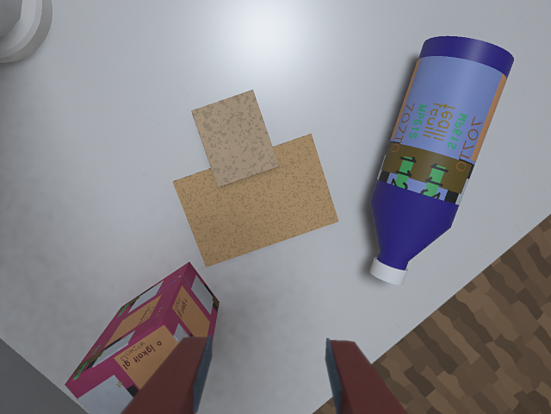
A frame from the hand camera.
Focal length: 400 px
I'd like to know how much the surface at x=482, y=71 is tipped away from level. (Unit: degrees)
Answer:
0
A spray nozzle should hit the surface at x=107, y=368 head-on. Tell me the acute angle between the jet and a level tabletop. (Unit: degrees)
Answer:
90
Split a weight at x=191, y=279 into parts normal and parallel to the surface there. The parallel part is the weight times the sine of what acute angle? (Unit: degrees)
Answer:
90
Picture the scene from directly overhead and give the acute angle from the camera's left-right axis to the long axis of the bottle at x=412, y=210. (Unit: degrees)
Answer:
73
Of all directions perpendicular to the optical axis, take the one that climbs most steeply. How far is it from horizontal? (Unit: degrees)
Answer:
11
